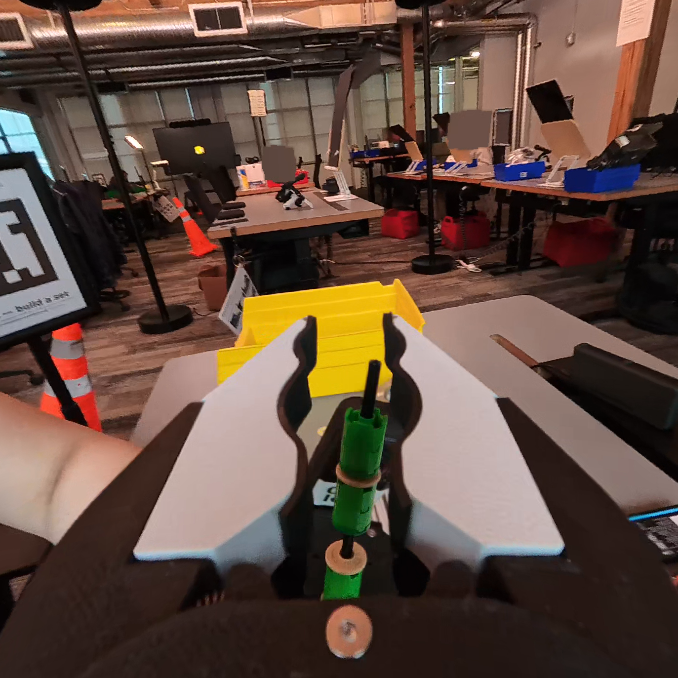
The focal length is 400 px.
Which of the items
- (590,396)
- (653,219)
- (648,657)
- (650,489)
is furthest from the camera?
(653,219)

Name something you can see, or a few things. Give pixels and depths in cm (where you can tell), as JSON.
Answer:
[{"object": "orange cone", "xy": [70, 368]}, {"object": "stalk", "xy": [356, 486], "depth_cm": 16.3}]

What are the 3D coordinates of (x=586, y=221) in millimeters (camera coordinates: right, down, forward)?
(2043, -953, 3193)

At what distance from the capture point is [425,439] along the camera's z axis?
8.2 centimetres

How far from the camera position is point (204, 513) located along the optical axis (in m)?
0.069

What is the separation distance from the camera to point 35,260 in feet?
2.533

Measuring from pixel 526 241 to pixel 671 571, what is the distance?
3.171m

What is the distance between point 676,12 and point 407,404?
6.886 m

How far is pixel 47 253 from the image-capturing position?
0.784 meters

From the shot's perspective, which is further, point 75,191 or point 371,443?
point 75,191

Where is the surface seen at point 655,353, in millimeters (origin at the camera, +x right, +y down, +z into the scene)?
(1539, 73, 1846)

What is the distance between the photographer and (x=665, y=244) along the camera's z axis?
257.5 centimetres

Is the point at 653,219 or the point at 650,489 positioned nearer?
the point at 650,489

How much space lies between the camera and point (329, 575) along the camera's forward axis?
0.591 feet

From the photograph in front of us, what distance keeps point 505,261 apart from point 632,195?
1.567 m

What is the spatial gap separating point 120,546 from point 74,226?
3592mm

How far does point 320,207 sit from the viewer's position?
2037 mm

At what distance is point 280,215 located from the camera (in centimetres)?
191.4
